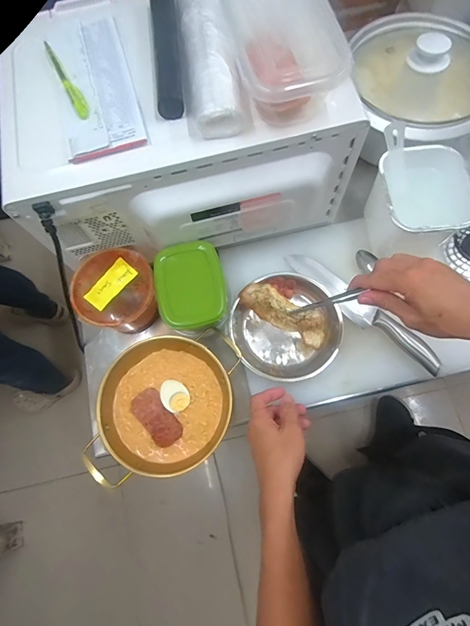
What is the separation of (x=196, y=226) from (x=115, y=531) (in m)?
1.125

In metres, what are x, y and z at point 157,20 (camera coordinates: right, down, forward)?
(-0.093, -0.349, 0.428)

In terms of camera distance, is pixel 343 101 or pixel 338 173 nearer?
pixel 343 101

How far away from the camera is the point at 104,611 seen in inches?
42.95

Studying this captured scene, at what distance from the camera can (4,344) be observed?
97.2cm

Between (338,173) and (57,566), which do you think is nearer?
(338,173)

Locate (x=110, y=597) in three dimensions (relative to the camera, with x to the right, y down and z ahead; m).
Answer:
(-0.384, 0.874, 1.106)

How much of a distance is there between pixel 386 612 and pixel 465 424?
119.5 cm

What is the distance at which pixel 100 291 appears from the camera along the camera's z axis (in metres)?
0.497

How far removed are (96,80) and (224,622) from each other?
1.317m

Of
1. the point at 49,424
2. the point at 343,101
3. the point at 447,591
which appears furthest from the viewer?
the point at 49,424

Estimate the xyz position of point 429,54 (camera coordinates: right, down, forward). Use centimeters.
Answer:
(28.2, -37.5, 52.2)

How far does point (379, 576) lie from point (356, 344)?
12.34 inches

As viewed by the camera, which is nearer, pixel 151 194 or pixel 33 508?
pixel 151 194

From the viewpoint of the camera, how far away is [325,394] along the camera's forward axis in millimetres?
524

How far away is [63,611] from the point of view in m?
1.091

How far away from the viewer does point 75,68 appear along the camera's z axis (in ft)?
1.409

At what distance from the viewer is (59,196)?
1.301 ft

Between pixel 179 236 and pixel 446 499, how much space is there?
42.1 cm

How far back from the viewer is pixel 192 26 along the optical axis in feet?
1.308

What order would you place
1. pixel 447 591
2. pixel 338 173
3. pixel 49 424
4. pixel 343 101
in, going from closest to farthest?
1. pixel 447 591
2. pixel 343 101
3. pixel 338 173
4. pixel 49 424

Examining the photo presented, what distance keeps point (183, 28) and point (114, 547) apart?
134.3 cm

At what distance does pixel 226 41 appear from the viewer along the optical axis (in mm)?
381
